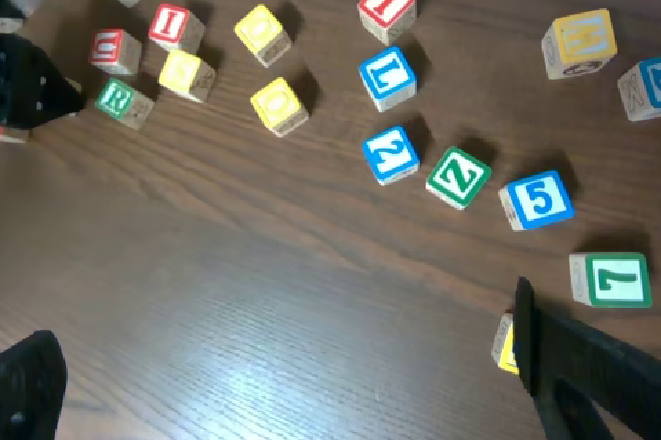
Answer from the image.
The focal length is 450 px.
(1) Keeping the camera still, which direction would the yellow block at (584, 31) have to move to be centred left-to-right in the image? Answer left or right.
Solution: left
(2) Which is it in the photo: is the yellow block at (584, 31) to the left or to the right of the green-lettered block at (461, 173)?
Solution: right
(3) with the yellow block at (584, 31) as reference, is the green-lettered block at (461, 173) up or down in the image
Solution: down
